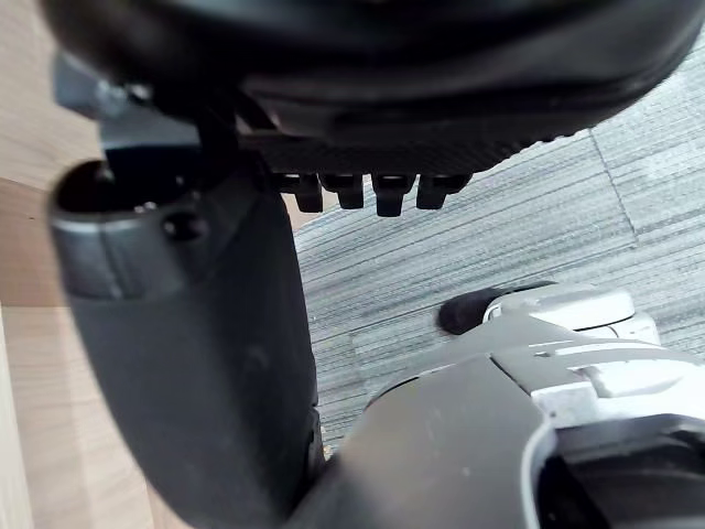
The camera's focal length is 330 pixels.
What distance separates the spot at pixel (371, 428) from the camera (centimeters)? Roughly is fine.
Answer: It's roughly 8 cm from the lens.
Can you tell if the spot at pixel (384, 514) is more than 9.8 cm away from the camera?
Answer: nope
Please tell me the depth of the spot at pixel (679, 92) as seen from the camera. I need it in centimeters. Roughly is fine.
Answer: 51 cm.
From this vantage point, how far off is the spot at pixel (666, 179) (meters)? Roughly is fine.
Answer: About 0.50 m.
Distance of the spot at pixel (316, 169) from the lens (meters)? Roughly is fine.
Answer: Around 0.08 m.
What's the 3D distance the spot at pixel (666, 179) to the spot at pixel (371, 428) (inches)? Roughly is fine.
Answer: My estimate is 26 in.
